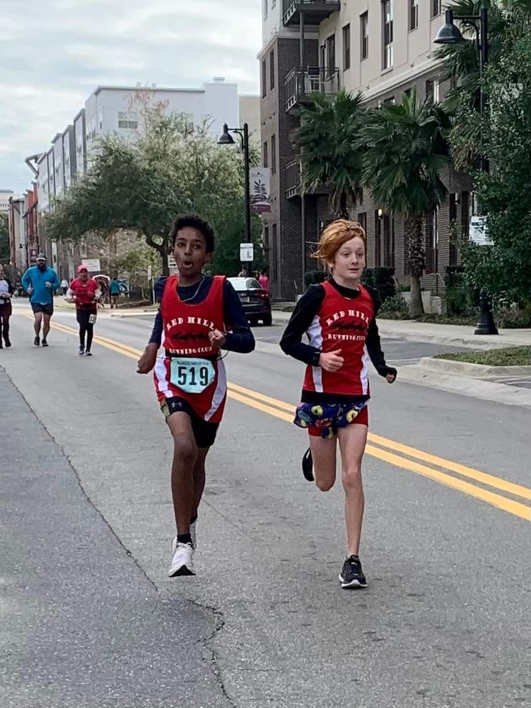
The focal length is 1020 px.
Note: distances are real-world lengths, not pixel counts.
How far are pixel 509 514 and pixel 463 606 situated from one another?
1.92m

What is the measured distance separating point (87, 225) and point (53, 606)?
48.8 m

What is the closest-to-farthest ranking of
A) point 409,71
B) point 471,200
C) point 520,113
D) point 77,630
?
point 77,630 < point 520,113 < point 471,200 < point 409,71

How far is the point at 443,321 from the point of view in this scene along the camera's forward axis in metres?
27.9

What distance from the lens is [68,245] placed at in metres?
73.6

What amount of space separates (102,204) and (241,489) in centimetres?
4547

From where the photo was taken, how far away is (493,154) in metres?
16.4

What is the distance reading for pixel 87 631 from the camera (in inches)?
180

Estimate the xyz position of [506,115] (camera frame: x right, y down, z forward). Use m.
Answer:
(3.83, -3.79, 16.16)

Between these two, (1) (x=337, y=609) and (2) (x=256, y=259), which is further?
(2) (x=256, y=259)

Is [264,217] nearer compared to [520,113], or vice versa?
[520,113]

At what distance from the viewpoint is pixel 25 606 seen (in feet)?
16.3

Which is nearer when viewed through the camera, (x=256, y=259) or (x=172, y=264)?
(x=172, y=264)

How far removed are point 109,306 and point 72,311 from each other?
622 centimetres

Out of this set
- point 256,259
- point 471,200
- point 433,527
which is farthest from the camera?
point 256,259

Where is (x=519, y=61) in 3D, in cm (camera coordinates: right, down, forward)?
(409, -472, 1639)

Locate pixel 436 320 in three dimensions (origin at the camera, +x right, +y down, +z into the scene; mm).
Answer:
(4792, -941, 28484)

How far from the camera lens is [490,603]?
488cm

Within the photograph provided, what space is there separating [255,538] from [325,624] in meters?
1.59

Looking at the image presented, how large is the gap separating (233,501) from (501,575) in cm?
235

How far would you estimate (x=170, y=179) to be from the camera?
5184 centimetres

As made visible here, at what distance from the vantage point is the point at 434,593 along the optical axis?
5035 millimetres

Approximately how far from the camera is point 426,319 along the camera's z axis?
1146 inches
